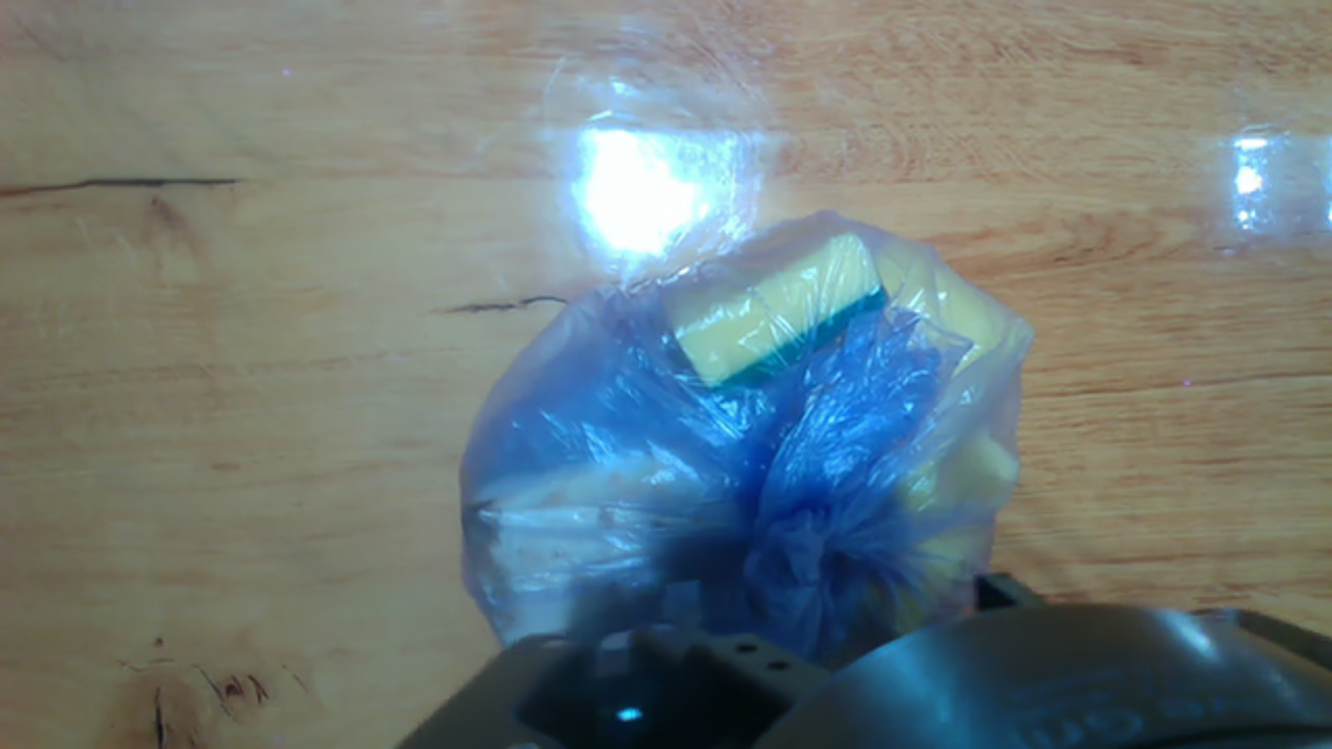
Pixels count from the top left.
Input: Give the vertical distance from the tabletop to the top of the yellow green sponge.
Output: 4.3 in
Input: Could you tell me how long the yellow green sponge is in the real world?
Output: 2.8 in
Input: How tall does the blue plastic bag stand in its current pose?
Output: 5.0 in
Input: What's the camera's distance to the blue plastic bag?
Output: 12.4 in
